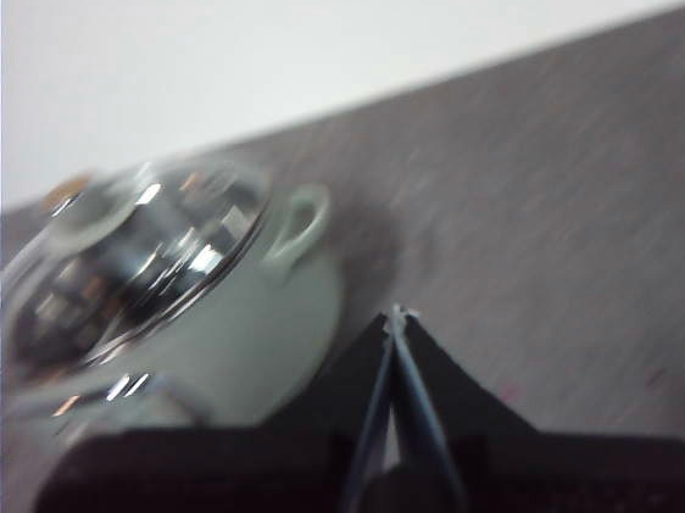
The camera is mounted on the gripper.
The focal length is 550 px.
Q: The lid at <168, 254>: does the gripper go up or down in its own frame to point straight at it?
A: Down.
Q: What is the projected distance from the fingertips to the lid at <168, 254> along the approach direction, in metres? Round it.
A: Approx. 0.32 m.
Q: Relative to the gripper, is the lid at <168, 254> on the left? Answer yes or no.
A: Yes.
